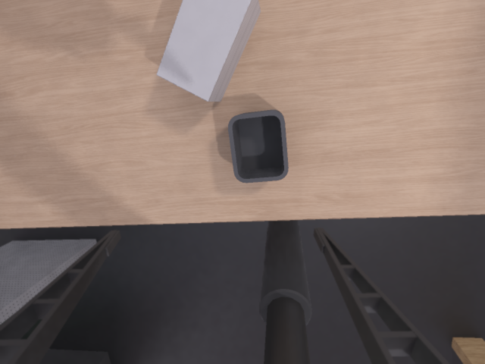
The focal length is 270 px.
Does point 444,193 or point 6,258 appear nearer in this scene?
point 444,193

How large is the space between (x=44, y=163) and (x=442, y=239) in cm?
153.7

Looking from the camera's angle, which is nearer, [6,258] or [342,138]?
[342,138]

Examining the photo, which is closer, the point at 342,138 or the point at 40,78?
the point at 342,138

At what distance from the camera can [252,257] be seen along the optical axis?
1.433 m

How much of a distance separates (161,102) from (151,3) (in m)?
0.131

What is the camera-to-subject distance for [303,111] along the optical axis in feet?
1.276

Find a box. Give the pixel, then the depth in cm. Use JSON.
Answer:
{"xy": [207, 44], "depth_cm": 30.9}

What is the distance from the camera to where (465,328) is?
1385 mm

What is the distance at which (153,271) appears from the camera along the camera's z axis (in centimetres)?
154.4

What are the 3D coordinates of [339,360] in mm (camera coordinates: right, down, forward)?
(548, 1008, 1545)

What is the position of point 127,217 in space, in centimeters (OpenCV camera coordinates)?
(-20.1, 6.2, 47.7)

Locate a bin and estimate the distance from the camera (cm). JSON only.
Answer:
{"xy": [258, 146], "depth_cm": 40.8}

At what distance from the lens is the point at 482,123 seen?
14.29 inches

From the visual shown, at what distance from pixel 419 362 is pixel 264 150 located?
34.4cm

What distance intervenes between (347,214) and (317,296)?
3.897 ft

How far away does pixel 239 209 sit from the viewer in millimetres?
444

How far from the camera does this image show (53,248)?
1.456 m

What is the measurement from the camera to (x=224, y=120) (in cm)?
40.7
